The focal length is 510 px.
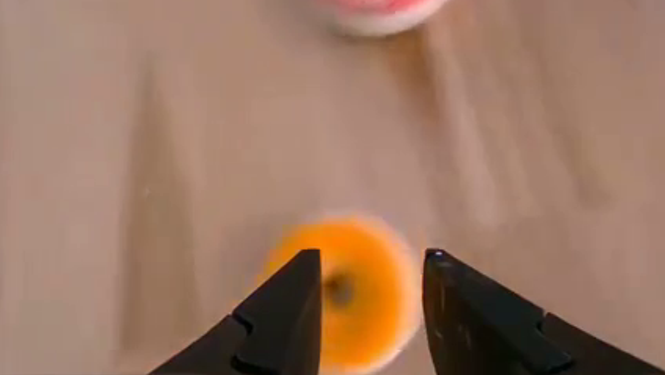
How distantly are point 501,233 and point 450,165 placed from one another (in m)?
0.025

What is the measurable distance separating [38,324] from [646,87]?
215 mm

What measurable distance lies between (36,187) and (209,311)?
8.6 cm

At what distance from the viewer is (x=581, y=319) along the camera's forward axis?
0.468ft

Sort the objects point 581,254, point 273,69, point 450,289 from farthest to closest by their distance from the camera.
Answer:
point 273,69 > point 581,254 > point 450,289

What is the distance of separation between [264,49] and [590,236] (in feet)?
0.404

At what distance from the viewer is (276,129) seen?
0.174m

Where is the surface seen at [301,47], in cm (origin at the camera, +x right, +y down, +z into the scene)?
(-1.1, -4.9, 17.9)

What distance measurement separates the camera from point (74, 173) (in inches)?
7.37

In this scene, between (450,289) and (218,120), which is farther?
(218,120)

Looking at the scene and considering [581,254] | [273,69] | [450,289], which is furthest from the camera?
[273,69]

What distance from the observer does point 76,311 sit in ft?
0.574

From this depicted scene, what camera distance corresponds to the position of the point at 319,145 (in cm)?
17.0

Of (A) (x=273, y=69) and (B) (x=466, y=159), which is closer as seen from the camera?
(B) (x=466, y=159)

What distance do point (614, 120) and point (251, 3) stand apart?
0.423 ft

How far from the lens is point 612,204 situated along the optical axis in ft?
0.484

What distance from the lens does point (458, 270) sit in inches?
3.63

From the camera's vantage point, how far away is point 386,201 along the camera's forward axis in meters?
0.161

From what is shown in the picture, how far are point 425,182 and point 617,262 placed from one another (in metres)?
0.058

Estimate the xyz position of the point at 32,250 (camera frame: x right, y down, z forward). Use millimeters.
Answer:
(-110, 23, 184)

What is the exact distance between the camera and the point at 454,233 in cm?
15.5

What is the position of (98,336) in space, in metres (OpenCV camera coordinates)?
(-0.080, 0.051, 0.171)

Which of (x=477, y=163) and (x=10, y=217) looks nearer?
(x=477, y=163)
